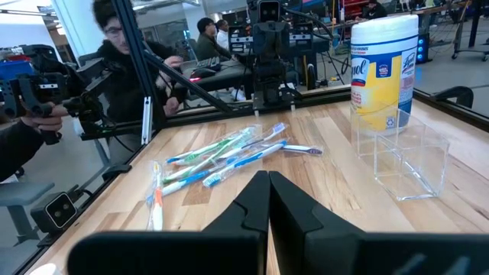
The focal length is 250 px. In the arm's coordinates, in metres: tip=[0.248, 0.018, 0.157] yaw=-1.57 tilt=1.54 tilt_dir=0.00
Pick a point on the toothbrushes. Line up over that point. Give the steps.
Toothbrushes: at (230, 156)
Where the gripper would land: below the image
Offset right in the image ≈ -0.065 m
Offset up in the image ≈ 0.345 m
Image right, in the arm's axes = (cos(yaw), sin(yaw)) = (cos(-1.57), sin(-1.57)) = (0.001, -1.000)
Image up, in the arm's axes = (-sin(yaw), cos(yaw)) = (1.000, 0.001)
Move = offset right · image right + offset up · image up = -0.065 · (0.001, -1.000) + 0.345 · (1.000, 0.001) = (0.345, 0.065) m
Target = tip + move = (0.248, 0.018) + (0.345, 0.065) = (0.593, 0.083) m
Length of the move = √(0.345² + 0.065²) = 0.351 m
Lined up before the move (within 0.02 m)? 0.351 ≥ 0.02, so no
